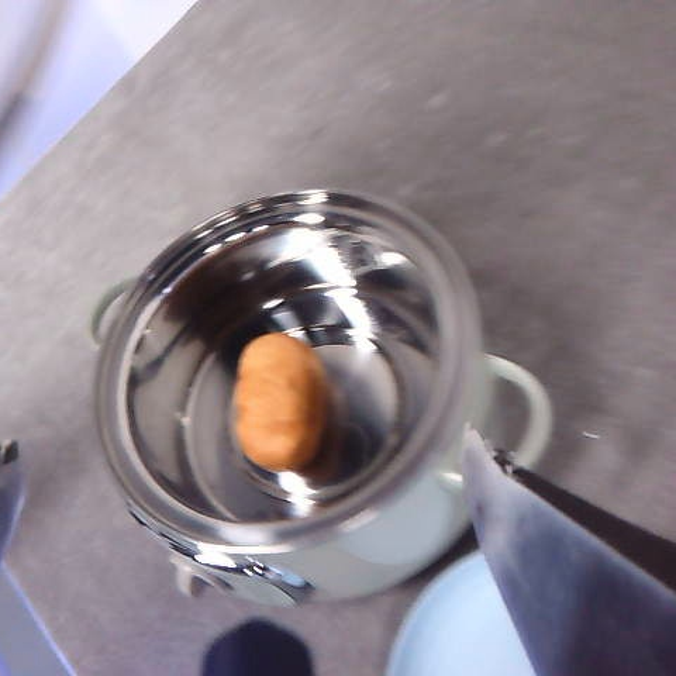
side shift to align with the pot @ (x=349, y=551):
5.3 centimeters to the right
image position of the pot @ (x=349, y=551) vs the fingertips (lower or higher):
lower
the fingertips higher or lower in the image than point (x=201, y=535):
higher
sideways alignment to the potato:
2.0 centimeters to the right
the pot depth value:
32.7 centimeters
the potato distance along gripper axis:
22.9 centimeters
